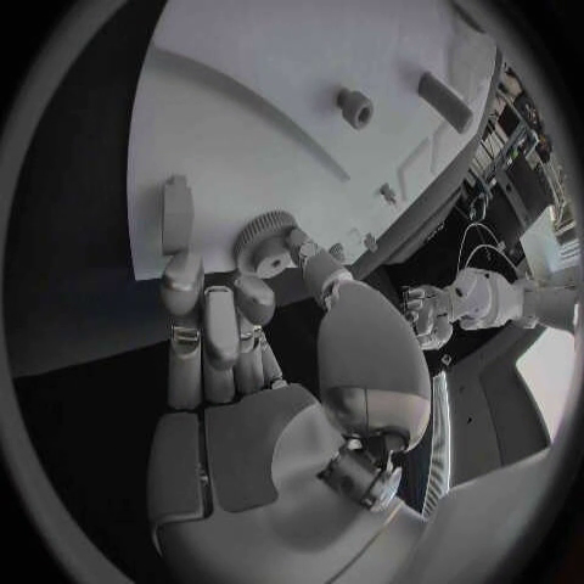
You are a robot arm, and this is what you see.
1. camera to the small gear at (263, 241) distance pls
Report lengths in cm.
About 11.9 centimeters.
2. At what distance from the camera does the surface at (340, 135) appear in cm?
About 7.5 centimeters.
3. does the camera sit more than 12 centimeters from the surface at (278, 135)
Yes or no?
No.
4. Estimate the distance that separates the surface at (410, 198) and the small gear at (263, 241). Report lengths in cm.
About 28.0 centimeters.
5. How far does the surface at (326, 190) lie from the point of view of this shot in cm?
About 12.6 centimeters.
